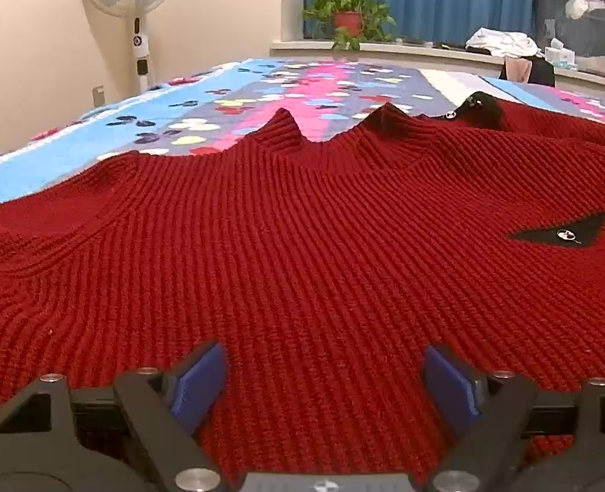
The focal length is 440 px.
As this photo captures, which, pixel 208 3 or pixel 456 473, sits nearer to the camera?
pixel 456 473

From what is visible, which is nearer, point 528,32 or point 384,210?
point 384,210

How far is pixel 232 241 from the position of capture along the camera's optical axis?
0.223m

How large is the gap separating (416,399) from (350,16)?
2130mm

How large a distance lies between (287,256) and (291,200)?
64 millimetres

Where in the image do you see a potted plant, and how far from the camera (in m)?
(348, 12), 1.909 m

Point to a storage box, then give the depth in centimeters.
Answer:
[590,18], 156.9 centimeters

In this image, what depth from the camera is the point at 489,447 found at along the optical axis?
6.6cm

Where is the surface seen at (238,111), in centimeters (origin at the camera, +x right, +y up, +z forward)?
(-9.4, 19.3, 60.7)

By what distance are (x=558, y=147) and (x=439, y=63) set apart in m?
1.758

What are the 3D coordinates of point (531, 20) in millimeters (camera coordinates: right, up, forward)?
(1327, 1334, 2074)

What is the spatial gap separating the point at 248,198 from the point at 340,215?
59 millimetres

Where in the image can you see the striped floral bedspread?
(284, 89)

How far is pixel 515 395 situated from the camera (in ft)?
0.284

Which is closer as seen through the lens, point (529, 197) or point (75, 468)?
point (75, 468)

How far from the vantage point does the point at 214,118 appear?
57.1cm

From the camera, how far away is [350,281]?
194mm

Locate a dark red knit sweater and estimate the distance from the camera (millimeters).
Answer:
[342,253], 213 millimeters

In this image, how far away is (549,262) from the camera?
20.3 centimetres

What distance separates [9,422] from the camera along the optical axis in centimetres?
7.2

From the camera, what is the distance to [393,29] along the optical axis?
2.014 metres
